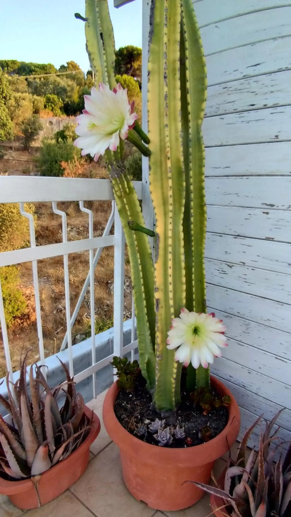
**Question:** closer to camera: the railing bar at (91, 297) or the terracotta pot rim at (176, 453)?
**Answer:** Measured from the camera, the closer of the railing bar at (91, 297) and the terracotta pot rim at (176, 453) is the terracotta pot rim.

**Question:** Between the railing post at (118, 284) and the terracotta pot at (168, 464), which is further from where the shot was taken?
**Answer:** Seen from the camera, of the terracotta pot at (168, 464) and the railing post at (118, 284) the further one is the railing post.

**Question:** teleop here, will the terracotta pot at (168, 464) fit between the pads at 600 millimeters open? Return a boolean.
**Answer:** true

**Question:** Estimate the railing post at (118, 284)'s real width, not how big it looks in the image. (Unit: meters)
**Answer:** Width-wise, the railing post at (118, 284) comes in at 0.036 meters.

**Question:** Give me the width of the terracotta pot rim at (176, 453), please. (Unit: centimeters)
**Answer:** Side to side, the width of the terracotta pot rim at (176, 453) is about 35.2 centimeters.

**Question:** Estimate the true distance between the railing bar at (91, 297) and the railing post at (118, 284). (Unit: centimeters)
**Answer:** The actual distance between the railing bar at (91, 297) and the railing post at (118, 284) is close to 11.6 centimeters.

